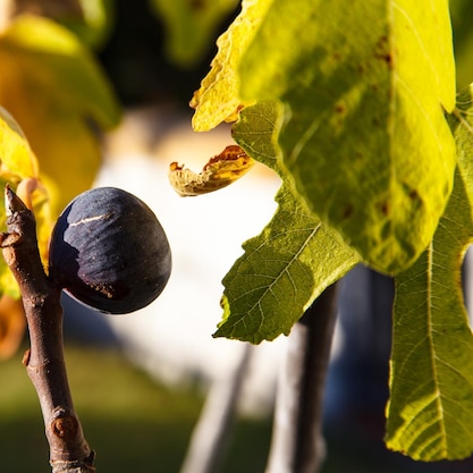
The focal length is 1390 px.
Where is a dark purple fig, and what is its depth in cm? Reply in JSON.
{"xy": [110, 251], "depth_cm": 44.9}
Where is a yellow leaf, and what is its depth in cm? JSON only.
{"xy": [45, 98], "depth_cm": 74.3}
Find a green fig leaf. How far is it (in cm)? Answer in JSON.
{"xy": [278, 250], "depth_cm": 43.5}
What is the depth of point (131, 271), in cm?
45.0
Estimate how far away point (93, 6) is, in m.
0.815
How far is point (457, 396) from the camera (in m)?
0.449
